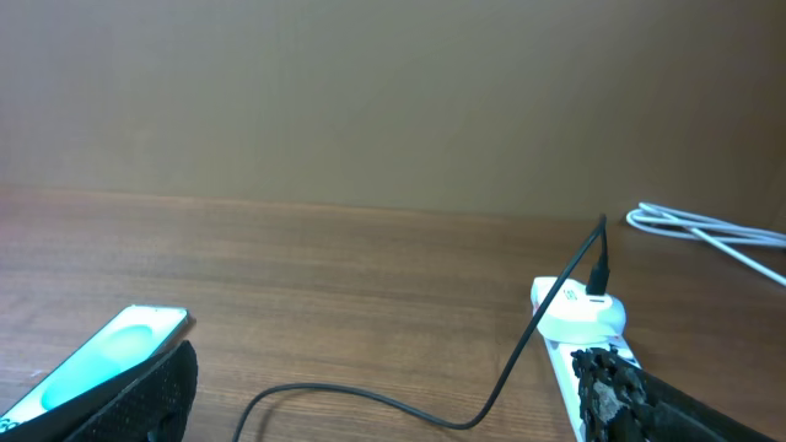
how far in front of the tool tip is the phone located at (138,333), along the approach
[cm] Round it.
Around 21 cm
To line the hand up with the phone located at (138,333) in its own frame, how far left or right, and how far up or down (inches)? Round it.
9 in to the left and 7 in down
